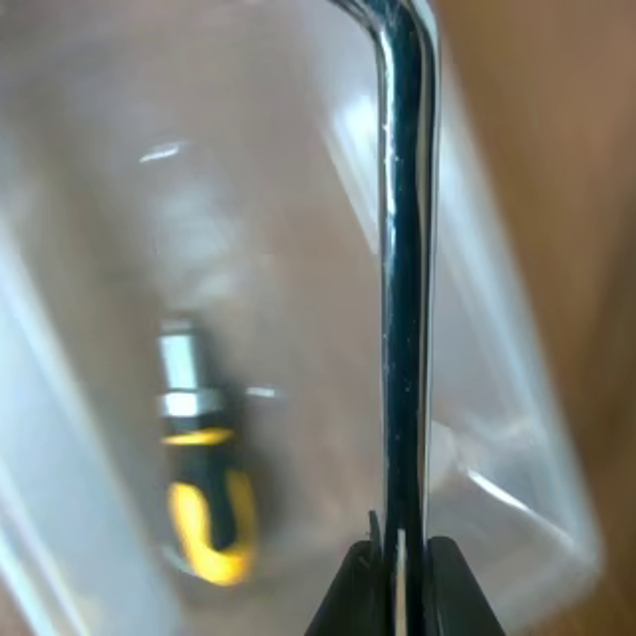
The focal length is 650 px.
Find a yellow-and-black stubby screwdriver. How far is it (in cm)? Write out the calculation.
Position in the image: (209, 489)
Opposite edges: (180, 316), (225, 584)
Size in pixels = sqrt((225 - 180)^2 + (584 - 316)^2) = 272 px
Actual size ≈ 12.6 cm
Depth = focal length * actual size / size in pixels = 650 * 12.6 / 272 = 30.1 cm
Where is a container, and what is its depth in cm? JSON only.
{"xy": [90, 159], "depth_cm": 28.0}
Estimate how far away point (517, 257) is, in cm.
32.7
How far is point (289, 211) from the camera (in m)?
0.30
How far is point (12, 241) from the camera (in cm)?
27.6
